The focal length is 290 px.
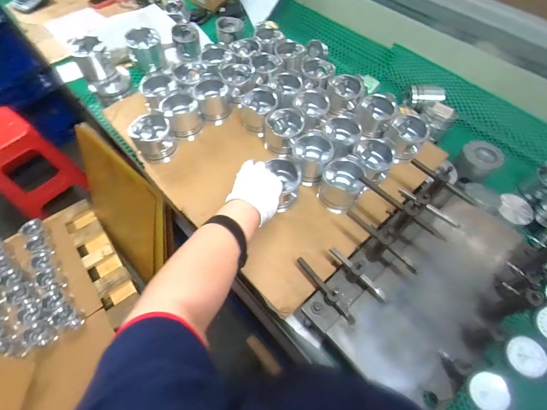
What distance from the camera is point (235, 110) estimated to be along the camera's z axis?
2.623 feet

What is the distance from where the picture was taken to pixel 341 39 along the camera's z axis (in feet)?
3.900

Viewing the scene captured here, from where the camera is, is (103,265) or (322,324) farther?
(103,265)

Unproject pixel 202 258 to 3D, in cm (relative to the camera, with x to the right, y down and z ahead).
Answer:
(-8.7, 6.6, 35.2)

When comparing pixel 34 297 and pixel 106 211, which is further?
pixel 106 211

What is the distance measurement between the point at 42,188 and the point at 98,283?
2.386 feet

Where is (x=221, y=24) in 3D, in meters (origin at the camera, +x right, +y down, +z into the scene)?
(-0.203, -0.710, 1.124)

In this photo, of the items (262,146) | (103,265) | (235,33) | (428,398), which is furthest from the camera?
(103,265)

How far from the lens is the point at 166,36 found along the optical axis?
47.13 inches

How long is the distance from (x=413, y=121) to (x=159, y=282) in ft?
2.417

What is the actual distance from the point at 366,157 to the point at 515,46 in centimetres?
51.8

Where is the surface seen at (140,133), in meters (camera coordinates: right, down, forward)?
(-0.317, -0.171, 0.684)

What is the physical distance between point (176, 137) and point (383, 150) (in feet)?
1.640

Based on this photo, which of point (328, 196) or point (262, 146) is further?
point (262, 146)

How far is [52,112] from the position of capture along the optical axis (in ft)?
6.697

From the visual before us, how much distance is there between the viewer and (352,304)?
1.692 ft

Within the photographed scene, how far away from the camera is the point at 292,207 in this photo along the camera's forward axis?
661 mm

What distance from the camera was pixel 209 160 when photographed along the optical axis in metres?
0.743

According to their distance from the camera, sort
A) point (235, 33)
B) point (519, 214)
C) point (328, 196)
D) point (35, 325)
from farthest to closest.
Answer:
point (35, 325), point (235, 33), point (519, 214), point (328, 196)

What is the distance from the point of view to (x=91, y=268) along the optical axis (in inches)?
57.08

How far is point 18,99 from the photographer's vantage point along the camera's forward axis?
6.105 feet

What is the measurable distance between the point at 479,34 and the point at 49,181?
7.181 ft

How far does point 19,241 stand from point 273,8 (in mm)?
1659
